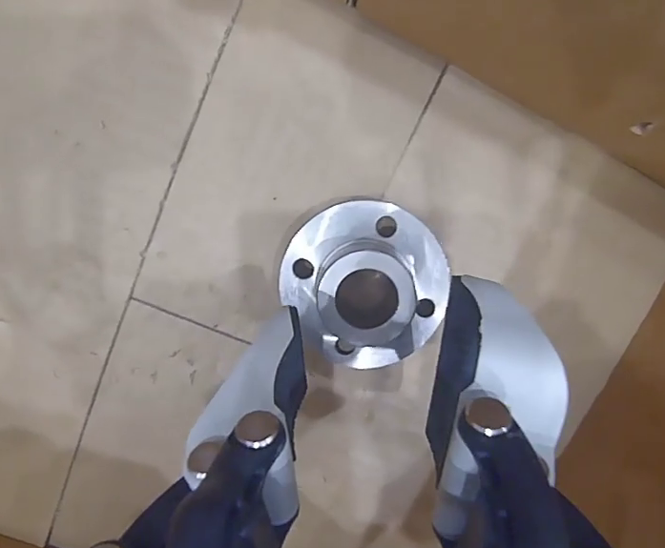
Is the spot at pixel x=49, y=514 more remote from the camera than the spot at pixel x=83, y=30?
Answer: Yes
What's the distance to the flange near x=364, y=292 from the camera position? [centimetres] Roughly is fine. Spell it out.
Answer: Fourteen centimetres
please estimate depth for the spot at pixel x=125, y=182
[centimetres] Roughly is fine. Spell it out.
Answer: Fifteen centimetres
The spot at pixel x=318, y=127 is how far from the camera? [centimetres] Roughly is fine. Spell it out.
Answer: Fourteen centimetres
How far away from the viewer does the spot at pixel x=636, y=299 sit? [centimetres] Roughly is fine. Spell it out.
Answer: Sixteen centimetres
